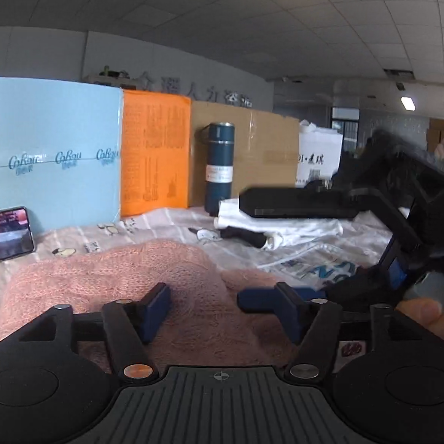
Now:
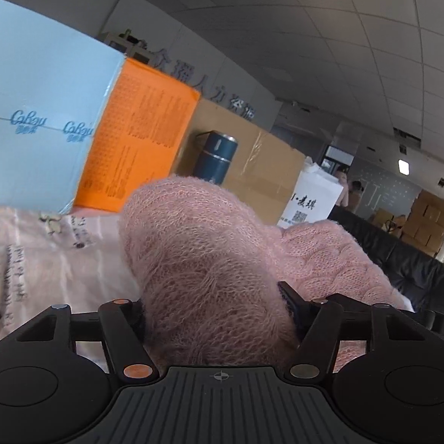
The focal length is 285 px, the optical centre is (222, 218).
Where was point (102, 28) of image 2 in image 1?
[82, 72]
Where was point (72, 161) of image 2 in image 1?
[110, 179]
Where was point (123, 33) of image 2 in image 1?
[102, 71]
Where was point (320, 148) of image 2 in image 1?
[325, 112]
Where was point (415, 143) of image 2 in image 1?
[409, 76]
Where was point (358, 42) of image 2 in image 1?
[318, 2]
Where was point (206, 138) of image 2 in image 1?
[207, 131]
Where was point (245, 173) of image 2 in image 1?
[251, 150]
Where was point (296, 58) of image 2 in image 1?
[270, 36]
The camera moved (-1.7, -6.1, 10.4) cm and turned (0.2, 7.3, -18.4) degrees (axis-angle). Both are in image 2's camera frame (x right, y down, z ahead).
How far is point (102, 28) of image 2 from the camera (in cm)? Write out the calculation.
Match in image 1: (82, 72)
Lens distortion: too large to triangulate
Depth ≈ 299.4 cm
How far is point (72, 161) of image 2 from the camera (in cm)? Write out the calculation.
Match in image 1: (110, 179)
Lens distortion: too large to triangulate
Depth ≈ 38.2 cm
